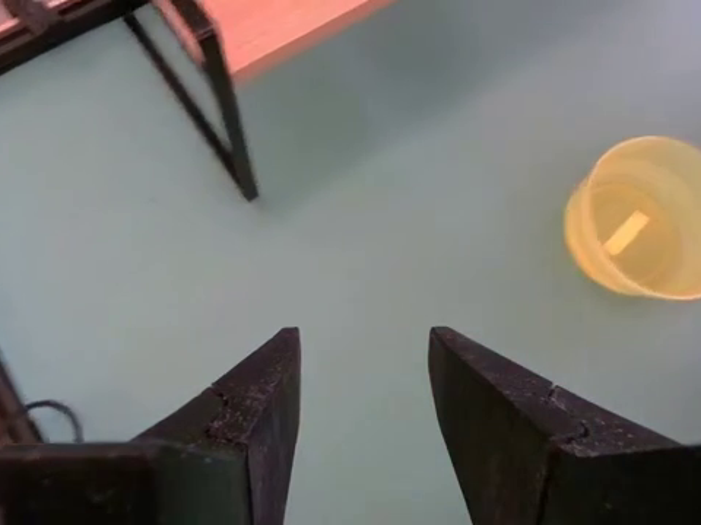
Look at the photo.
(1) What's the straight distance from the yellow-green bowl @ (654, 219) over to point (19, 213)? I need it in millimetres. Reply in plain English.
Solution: It's about 489 mm.
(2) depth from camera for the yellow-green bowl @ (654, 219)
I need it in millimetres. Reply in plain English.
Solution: I'd say 383 mm.
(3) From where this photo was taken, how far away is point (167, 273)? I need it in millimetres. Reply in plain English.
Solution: Depth: 340 mm.
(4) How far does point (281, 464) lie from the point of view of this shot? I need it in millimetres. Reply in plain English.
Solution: Somewhere near 80 mm.
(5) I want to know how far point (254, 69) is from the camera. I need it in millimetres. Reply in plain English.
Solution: The depth is 224 mm.
